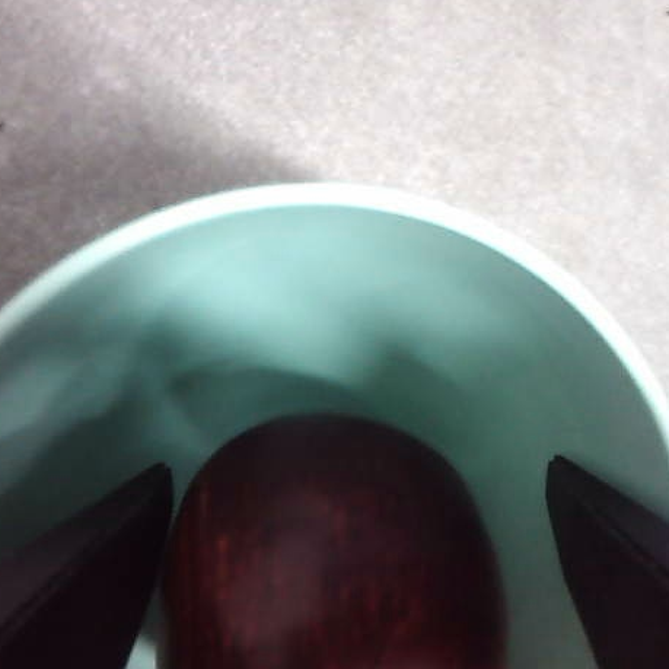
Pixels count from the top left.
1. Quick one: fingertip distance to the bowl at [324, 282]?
1.6 in
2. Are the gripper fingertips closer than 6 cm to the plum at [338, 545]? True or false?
true
